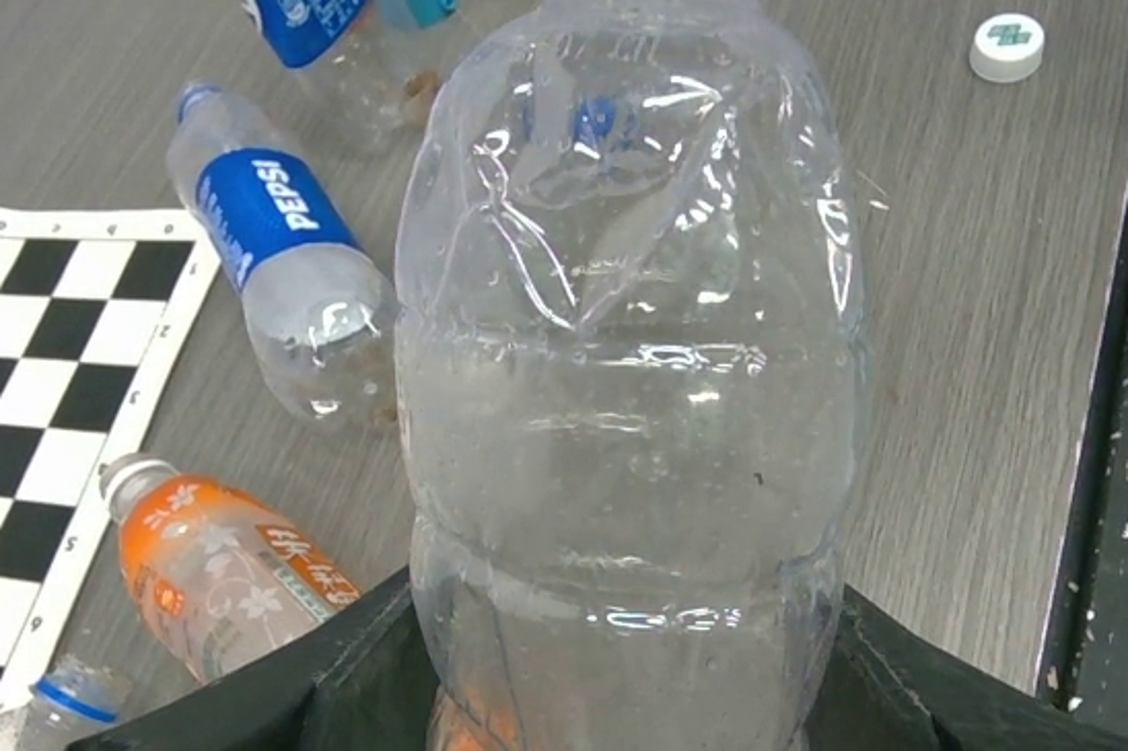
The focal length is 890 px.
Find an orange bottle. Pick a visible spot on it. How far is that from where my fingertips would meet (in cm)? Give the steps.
Where the fingertips would meet: pixel (610, 585), depth: about 14.9 cm
Orange bottle: pixel (239, 587), depth: about 29.9 cm
Forward = object depth - fingertip depth = 29.9 - 14.9 = 15.0 cm
Right of the fingertips: about -12.9 cm
Down from the fingertips: about 1.9 cm
Distance = sqrt(forward^2 + right^2 + down^2) = sqrt(15.0^2 + (-12.9)^2 + 1.9^2) = 19.9 cm
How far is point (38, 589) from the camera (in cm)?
38.7
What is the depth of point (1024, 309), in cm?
35.0
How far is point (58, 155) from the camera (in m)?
0.507
